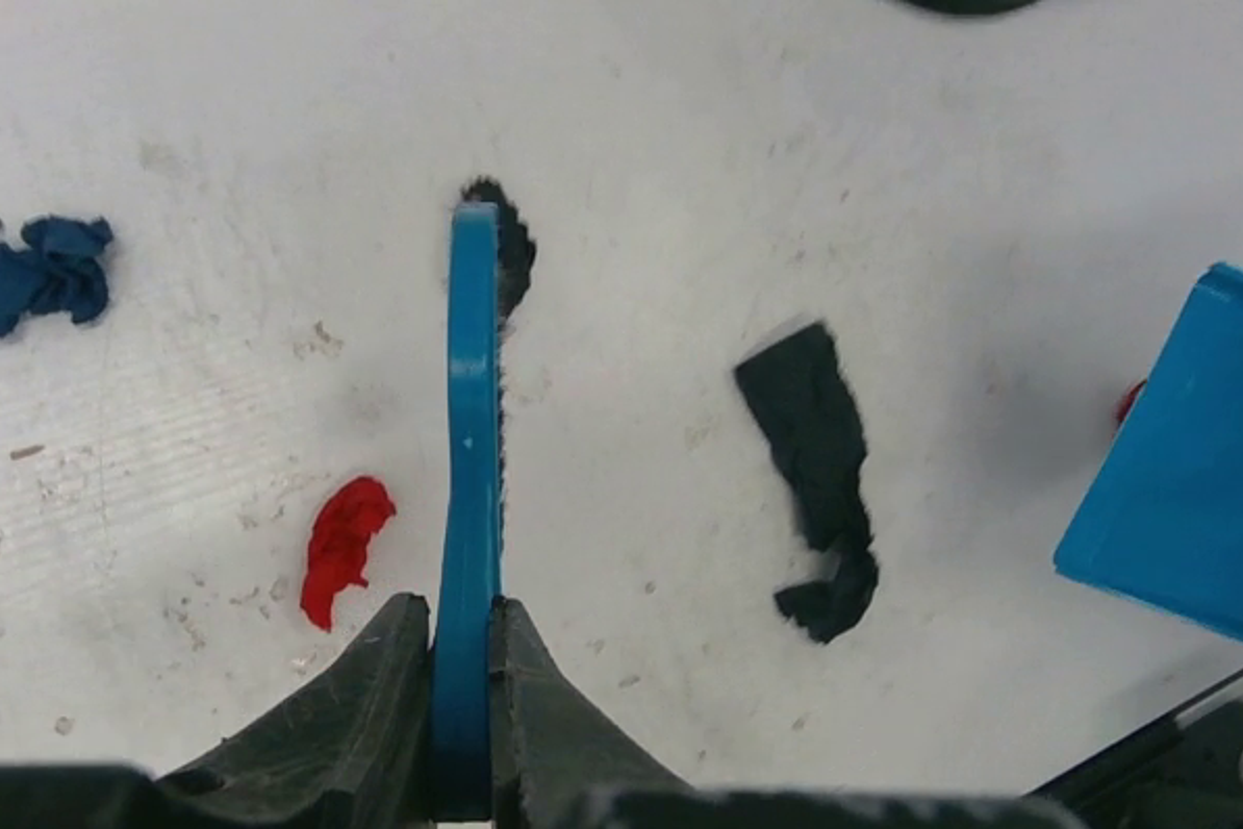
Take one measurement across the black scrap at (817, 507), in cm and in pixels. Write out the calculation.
Actual size ≈ 14.3 cm
Opposite edges: (787, 339), (840, 634)
Size in pixels = √((840 − 787)² + (634 − 339)²) = 300 px
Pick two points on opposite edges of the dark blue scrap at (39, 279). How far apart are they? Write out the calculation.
Actual size ≈ 3.7 cm
Opposite edges: (30, 221), (45, 314)
Size in pixels = √((45 − 30)² + (314 − 221)²) = 94 px
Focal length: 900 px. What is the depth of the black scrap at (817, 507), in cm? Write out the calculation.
Distance = focal length × actual size / size in pixels = 900 × 14.3 / 300 = 42.9 cm
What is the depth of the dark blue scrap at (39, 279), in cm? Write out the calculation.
Distance = focal length × actual size / size in pixels = 900 × 3.7 / 94 = 35.4 cm
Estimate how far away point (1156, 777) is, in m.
0.50
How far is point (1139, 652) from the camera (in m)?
0.51
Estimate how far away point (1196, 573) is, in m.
0.35
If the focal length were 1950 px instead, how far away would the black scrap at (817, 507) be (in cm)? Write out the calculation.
Distance = focal length × actual size / size in pixels = 1950 × 14.3 / 300 = 93.0 cm
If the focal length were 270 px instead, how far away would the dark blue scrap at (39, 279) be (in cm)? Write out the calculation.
Distance = focal length × actual size / size in pixels = 270 × 3.7 / 94 = 10.6 cm
